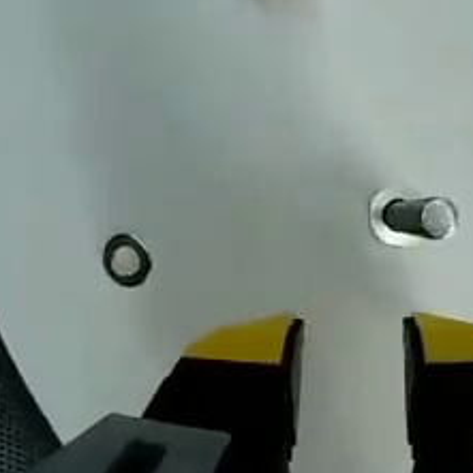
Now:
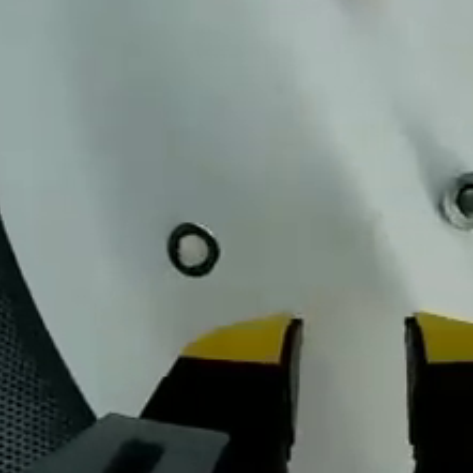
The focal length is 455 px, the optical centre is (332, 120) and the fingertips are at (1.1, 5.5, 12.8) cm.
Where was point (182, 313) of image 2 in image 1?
[120, 322]
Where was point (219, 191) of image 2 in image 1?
[155, 200]
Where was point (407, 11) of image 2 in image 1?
[342, 18]
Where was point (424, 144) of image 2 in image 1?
[355, 158]
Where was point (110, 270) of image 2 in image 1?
[54, 279]
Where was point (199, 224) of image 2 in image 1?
[132, 235]
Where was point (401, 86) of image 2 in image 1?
[332, 96]
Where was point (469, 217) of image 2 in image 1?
[398, 232]
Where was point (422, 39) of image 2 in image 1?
[354, 47]
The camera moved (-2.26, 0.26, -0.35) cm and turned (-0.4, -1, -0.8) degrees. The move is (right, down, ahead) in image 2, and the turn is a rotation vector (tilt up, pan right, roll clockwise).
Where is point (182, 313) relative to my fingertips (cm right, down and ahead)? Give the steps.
Match in image 1: (120, 322)
Lens distortion: too large to triangulate
Depth: about 14.8 cm
Right of the camera: about -5.4 cm
Down from the camera: about 7.0 cm
Offset = (right, down, depth) - fingertips = (-5.4, 7.0, 14.8) - (1.1, 5.5, 12.8) = (-6.5, 1.5, 2.0) cm
Between the fingers? no
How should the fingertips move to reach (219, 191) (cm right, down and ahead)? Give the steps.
Match in image 1: (155, 200)
Lens distortion: too large to triangulate
Depth: about 15.6 cm
Right of the camera = (x - centre x) * depth / focal length = (219 - 332) * 15.6 / 455 = -3.9 cm
Down from the camera = (y - centre y) * depth / focal length = (191 - 120) * 15.6 / 455 = 2.4 cm
Offset = (right, down, depth) - fingertips = (-3.9, 2.4, 15.6) - (1.1, 5.5, 12.8) = (-5.0, -3.1, 2.8) cm
Between the fingers? no
